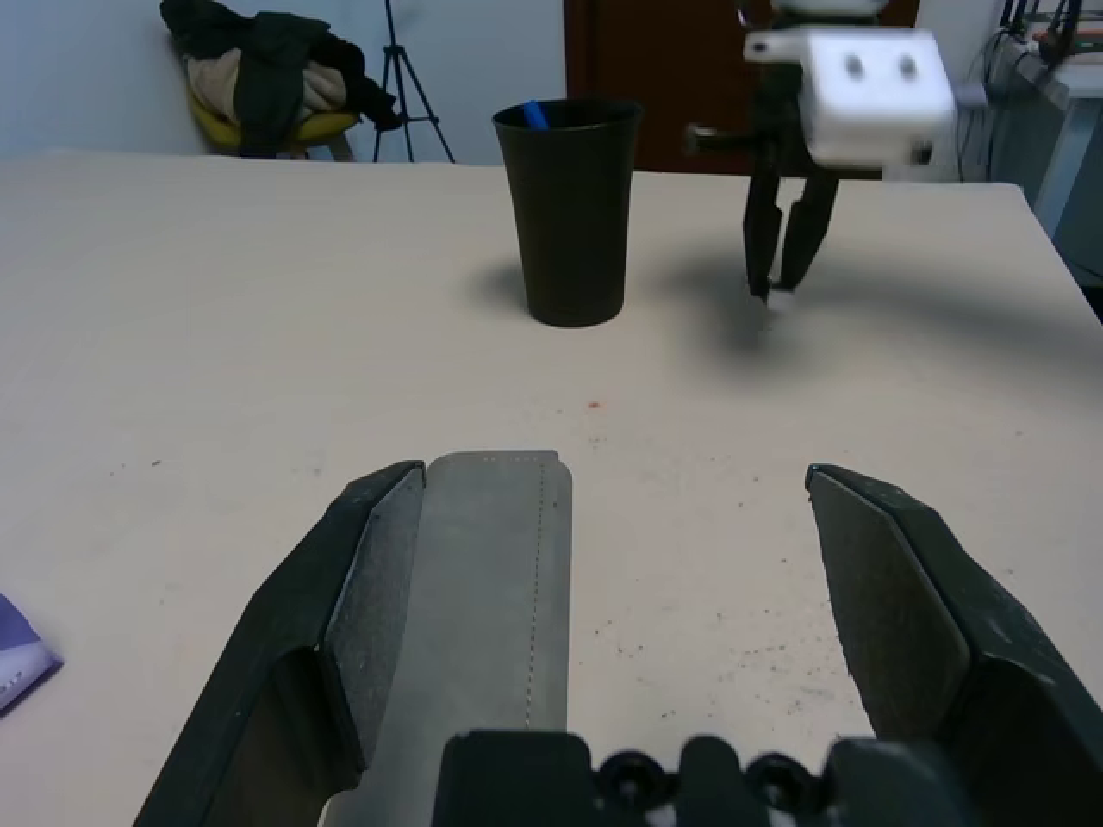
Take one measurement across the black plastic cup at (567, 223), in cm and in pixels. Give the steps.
True size ~ 13.4 cm
Edges: (567, 100), (567, 326)
Apparent size = 326 - 100 = 226 px
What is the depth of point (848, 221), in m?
0.520
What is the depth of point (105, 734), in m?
0.203
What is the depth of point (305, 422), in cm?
33.7
